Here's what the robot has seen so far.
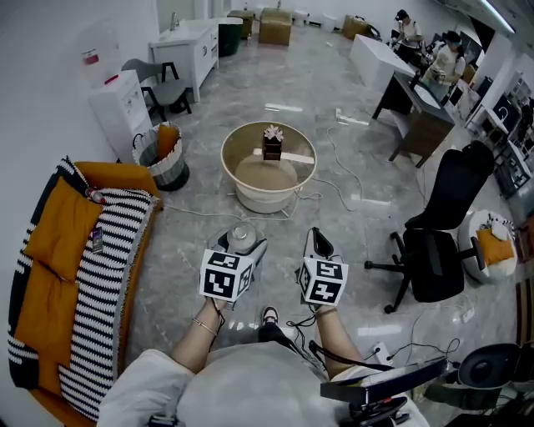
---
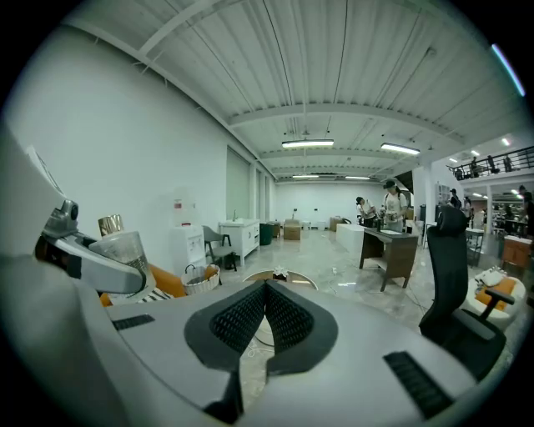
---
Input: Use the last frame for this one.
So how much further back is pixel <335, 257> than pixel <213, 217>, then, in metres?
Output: around 0.38 meters
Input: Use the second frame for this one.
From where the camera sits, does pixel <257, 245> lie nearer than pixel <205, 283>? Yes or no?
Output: no
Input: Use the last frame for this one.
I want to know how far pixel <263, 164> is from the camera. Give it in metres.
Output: around 4.65 meters
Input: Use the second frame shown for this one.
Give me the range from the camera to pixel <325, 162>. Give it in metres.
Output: around 4.61 meters
